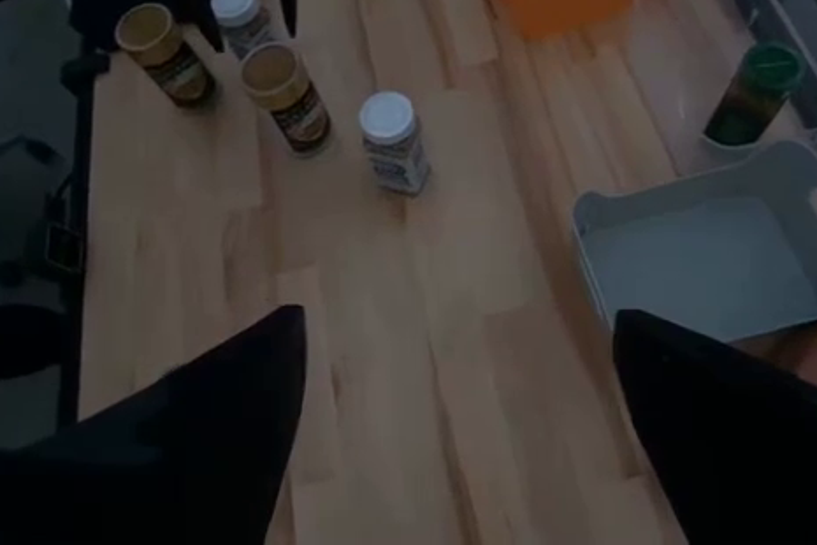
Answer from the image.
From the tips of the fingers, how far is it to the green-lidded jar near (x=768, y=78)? 441 mm.
